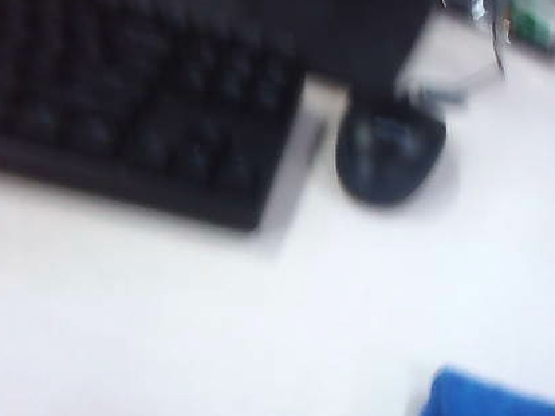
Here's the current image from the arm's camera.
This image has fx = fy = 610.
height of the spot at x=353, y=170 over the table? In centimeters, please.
1.7
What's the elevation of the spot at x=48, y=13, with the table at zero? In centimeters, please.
4.1
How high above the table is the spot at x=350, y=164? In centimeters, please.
1.8
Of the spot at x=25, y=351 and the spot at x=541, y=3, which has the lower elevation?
spot at x=25, y=351
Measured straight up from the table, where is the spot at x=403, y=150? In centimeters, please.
3.0
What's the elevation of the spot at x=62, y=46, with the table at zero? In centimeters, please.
3.8
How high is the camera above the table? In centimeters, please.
20.6
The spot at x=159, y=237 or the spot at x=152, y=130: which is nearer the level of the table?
spot at x=159, y=237
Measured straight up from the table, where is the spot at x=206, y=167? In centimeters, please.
3.0
